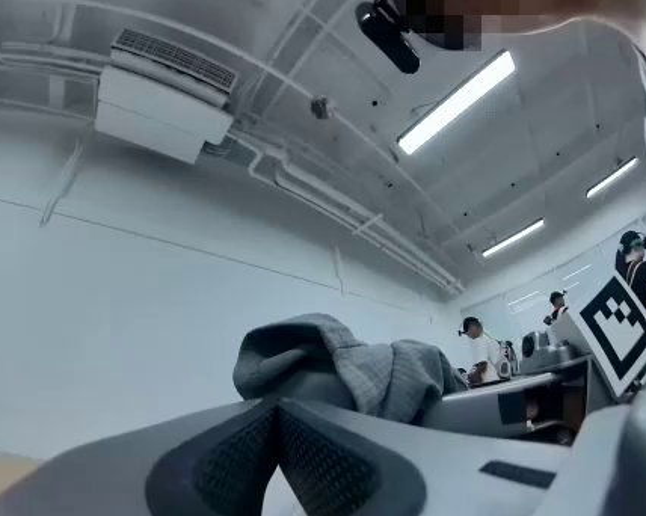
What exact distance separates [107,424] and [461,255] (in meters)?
6.230

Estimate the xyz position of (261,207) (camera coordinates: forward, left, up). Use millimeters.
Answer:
(2311, 622, 538)

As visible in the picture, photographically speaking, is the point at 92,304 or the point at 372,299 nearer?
the point at 92,304

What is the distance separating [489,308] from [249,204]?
5086 mm

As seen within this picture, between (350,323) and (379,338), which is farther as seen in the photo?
(379,338)

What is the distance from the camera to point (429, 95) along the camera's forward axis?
2373mm

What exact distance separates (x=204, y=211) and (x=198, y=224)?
0.508ft

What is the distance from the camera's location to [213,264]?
1572mm

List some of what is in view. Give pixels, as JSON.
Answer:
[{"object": "cloth", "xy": [355, 364]}]

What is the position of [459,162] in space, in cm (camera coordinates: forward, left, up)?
(322.9, -207.0, 145.3)

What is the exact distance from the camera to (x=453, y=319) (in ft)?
16.174

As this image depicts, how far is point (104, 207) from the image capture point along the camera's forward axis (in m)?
1.153

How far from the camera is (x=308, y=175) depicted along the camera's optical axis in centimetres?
194.2

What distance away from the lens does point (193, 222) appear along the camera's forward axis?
1.632 metres

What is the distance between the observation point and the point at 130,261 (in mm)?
1134

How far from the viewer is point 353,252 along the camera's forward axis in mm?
3166

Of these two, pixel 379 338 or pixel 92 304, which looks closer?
pixel 92 304

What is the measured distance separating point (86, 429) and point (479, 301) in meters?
6.102
